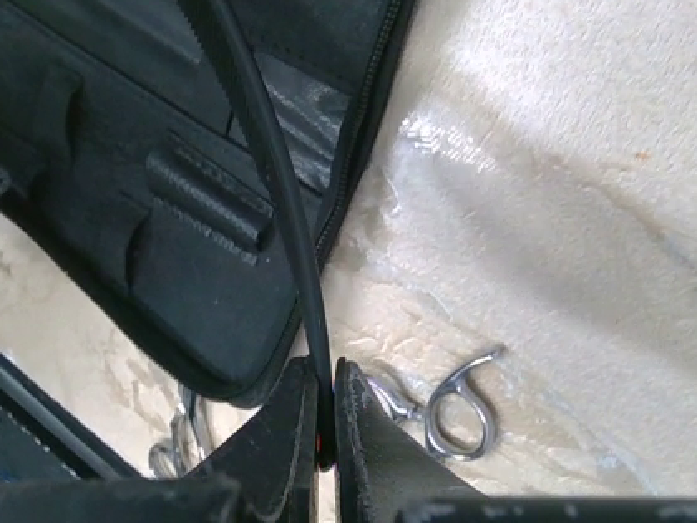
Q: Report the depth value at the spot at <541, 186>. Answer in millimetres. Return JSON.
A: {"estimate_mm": 174}
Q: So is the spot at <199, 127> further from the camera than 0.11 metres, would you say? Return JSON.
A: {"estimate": true}
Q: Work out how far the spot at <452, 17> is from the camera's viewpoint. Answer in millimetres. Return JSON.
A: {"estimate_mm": 175}
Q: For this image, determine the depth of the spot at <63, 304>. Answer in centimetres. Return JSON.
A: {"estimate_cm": 33.1}
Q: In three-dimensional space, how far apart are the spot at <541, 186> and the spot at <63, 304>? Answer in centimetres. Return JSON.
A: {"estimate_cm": 25.5}
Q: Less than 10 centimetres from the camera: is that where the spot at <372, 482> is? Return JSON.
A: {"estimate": true}
